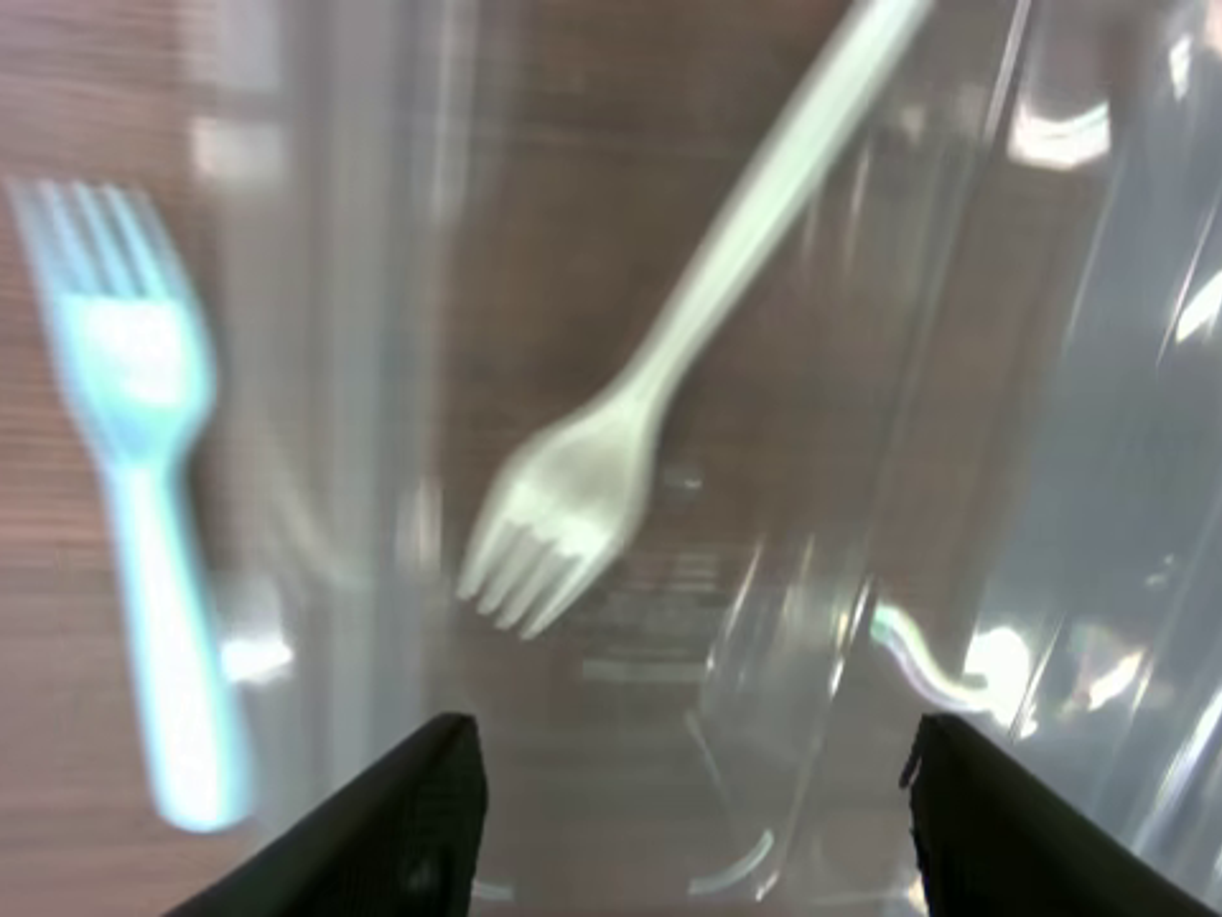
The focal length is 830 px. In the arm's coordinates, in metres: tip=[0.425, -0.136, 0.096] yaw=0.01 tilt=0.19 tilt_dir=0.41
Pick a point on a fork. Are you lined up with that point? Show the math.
Fork: pixel (561, 513)
Going straight down, the gripper lands at: (622, 438)
Offset right in the picture ≈ -0.015 m
Offset up in the picture ≈ -0.018 m
Picture right, in the arm's axes = (cos(yaw), sin(yaw)) = (cos(0.01), sin(0.01)) = (1.000, 0.010)
Picture up, in the arm's axes = (-sin(yaw), cos(yaw)) = (-0.010, 1.000)
Move = offset right × picture right + offset up × picture up = -0.015 × (1.000, 0.010) + (-0.018) × (-0.010, 1.000) = (-0.015, -0.018) m
Target = tip + move = (0.425, -0.136) + (-0.015, -0.018) = (0.410, -0.154) m
Distance to move = √((-0.015)² + (-0.018)²) = 0.023 m
Lined up (within 0.02 m)? 0.023 ≥ 0.02, so no
